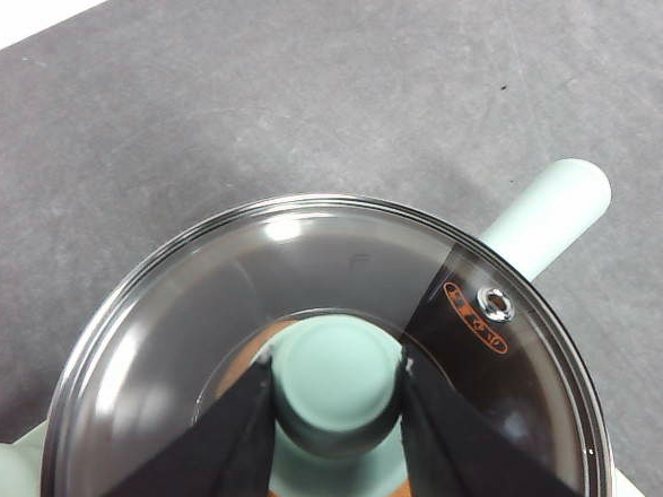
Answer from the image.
[request] How much further away from here is point column 626, row 158 than point column 66, row 291? A rough figure will do.
[reply] Roughly 5 cm.
[request] Please report the distance between the lens and the lid at column 193, row 312. A rough figure will do.
[reply] Depth: 18 cm.
[request] Straight-line distance, the lid at column 193, row 312 to point column 452, row 105? A rough figure will do.
[reply] Around 29 cm, point to point.
[request] Report the depth value at point column 407, row 323. A rough figure will do.
[reply] 18 cm from the camera.
[request] distance from camera to point column 452, row 105? A rough figure will do.
[reply] It's roughly 39 cm from the lens.
[request] Along the viewing direction, how far away is point column 378, row 26? A rough figure will do.
[reply] Close to 43 cm.
[request] Which sits closer to the camera, point column 305, row 450 or point column 456, row 241, in this frame?
[reply] Point column 305, row 450 is nearer the lens.
